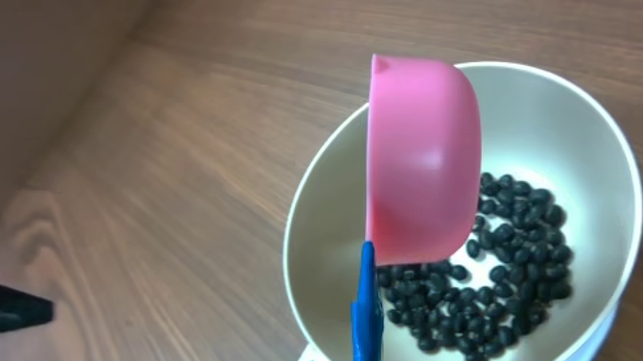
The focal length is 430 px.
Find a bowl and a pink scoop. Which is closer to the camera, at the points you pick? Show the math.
Bowl: pixel (555, 140), depth ≈ 21.1 cm
Pink scoop: pixel (425, 140), depth ≈ 12.5 cm
Compare the depths: 12.5 < 21.1
Closer to the camera: pink scoop
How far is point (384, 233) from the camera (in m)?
0.132
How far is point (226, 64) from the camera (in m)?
0.533
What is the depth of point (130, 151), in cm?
57.1
